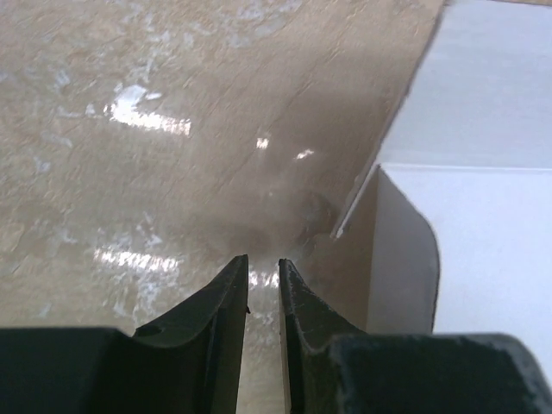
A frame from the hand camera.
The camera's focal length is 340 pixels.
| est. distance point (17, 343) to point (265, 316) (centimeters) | 16.6 |
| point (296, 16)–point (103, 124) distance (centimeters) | 10.5 |
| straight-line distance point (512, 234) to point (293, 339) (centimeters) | 11.5 |
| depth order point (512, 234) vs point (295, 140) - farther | point (295, 140) |
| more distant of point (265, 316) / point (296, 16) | point (265, 316) |
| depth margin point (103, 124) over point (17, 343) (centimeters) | 12.5 |
